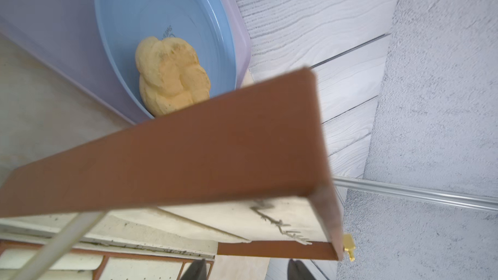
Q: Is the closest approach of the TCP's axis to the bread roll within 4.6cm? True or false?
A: false
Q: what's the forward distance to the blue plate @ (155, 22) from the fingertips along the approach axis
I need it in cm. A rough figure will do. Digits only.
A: 19
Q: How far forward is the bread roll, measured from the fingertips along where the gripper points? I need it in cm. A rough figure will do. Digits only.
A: 15
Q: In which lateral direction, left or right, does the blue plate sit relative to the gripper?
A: left
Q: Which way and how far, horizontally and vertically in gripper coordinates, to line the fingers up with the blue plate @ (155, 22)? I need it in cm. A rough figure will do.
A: left by 10, up by 13
